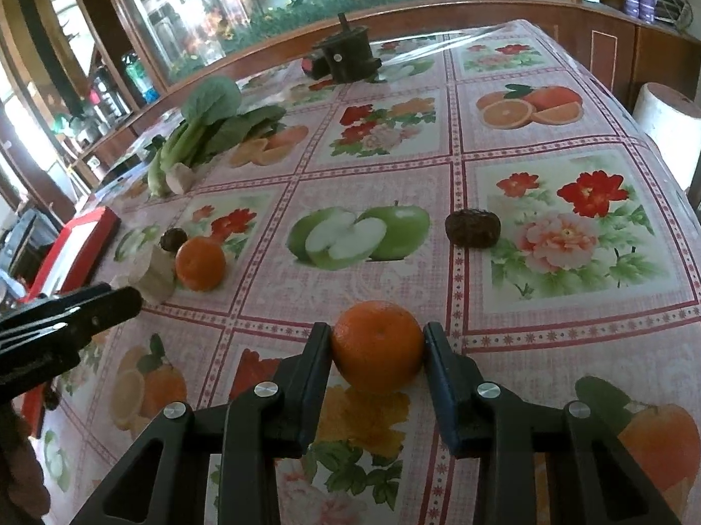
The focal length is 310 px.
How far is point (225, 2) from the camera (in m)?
0.84
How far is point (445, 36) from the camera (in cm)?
36.6
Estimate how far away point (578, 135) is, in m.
0.16
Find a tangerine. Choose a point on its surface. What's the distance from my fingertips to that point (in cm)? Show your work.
Where the fingertips would meet: at (376, 336), depth ≈ 12.9 cm
Tangerine: at (379, 347), depth ≈ 10.1 cm
Forward = object depth - fingertip depth = 10.1 - 12.9 = -2.8 cm
Right of the fingertips ≈ 0.1 cm
Down from the fingertips ≈ -0.4 cm
Straight-line distance = √(forward² + right² + down²) = √((-2.8)² + 0.1² + (-0.4)²) = 2.8 cm
